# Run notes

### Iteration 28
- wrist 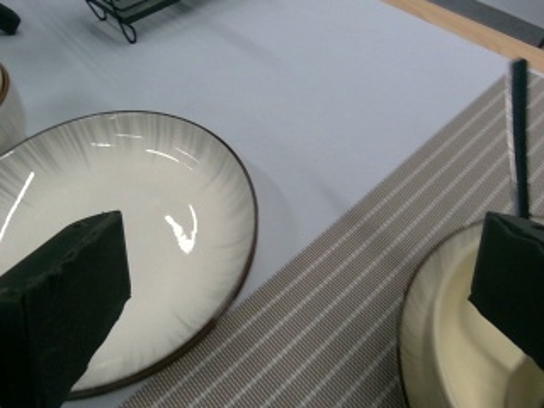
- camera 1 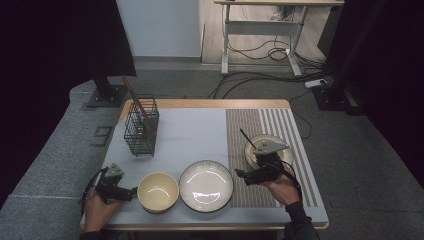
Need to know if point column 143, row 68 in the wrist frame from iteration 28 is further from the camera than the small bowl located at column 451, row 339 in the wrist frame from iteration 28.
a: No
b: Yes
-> b

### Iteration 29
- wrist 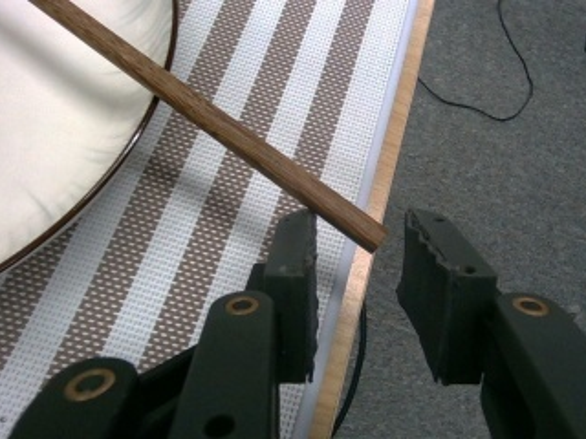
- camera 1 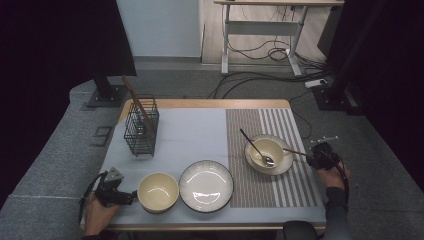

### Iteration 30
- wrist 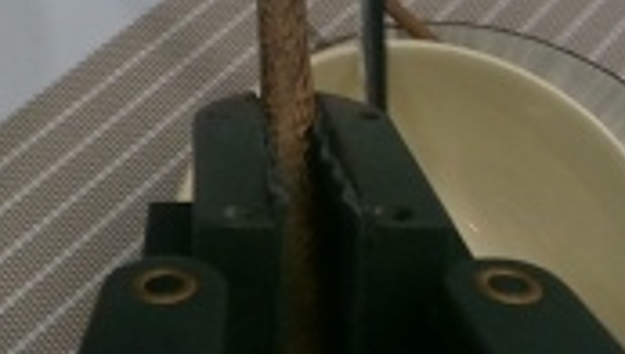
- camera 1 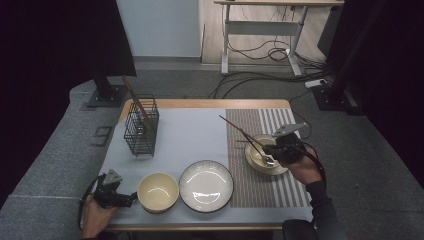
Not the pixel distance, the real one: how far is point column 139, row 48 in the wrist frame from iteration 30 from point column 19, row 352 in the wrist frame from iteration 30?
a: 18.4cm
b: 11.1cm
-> b
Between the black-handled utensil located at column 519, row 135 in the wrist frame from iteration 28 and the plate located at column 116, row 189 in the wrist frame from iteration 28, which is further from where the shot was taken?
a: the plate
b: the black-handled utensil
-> a
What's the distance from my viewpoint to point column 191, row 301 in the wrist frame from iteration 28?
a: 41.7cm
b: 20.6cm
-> b
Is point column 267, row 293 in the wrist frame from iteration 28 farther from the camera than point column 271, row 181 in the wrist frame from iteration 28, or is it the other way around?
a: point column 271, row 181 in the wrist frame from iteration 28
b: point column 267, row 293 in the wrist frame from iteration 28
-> a
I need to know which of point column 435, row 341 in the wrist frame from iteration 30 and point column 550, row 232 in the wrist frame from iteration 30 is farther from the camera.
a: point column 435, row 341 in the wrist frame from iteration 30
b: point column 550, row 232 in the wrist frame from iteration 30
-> b
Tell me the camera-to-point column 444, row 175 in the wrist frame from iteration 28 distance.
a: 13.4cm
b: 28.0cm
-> b
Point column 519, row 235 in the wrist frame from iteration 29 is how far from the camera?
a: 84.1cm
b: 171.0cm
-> a
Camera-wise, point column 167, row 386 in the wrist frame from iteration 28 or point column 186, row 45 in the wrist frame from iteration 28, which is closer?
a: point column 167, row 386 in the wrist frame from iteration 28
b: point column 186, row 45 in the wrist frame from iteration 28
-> a
